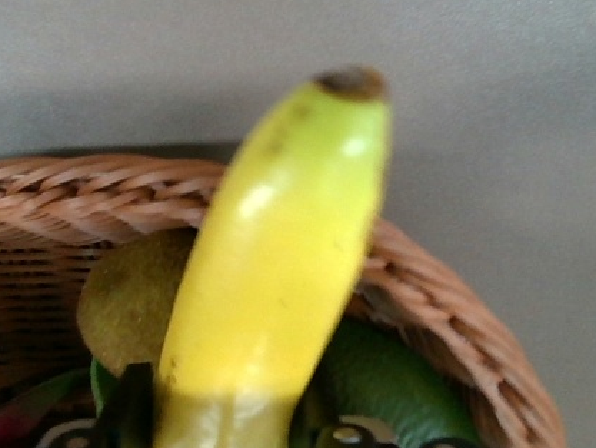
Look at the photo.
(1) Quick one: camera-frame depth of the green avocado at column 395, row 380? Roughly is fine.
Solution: About 17cm.
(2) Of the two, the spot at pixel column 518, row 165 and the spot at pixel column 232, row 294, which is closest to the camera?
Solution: The spot at pixel column 232, row 294.
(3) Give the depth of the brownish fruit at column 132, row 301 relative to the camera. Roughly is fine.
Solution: About 17cm.
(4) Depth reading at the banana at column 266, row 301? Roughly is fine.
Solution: About 12cm.
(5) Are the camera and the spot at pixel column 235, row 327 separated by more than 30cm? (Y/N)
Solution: N.
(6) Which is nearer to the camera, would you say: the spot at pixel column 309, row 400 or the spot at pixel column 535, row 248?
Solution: The spot at pixel column 309, row 400.
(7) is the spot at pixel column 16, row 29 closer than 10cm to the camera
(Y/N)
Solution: N.
